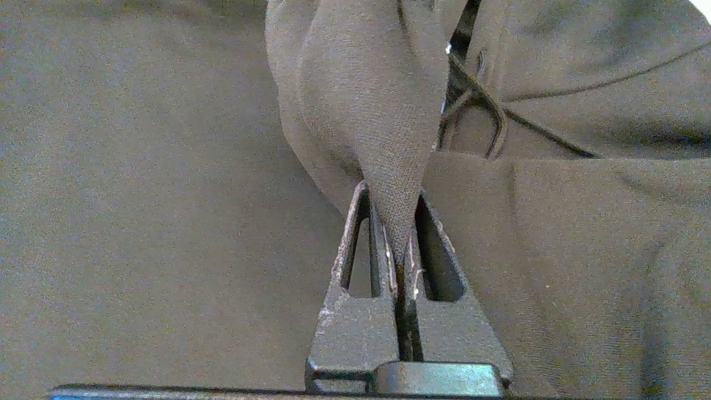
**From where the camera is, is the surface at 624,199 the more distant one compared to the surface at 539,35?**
Nope

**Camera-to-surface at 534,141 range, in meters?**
0.200 metres

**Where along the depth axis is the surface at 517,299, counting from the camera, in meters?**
0.175 metres

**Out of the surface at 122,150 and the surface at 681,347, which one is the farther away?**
The surface at 122,150

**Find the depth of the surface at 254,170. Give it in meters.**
0.196 metres

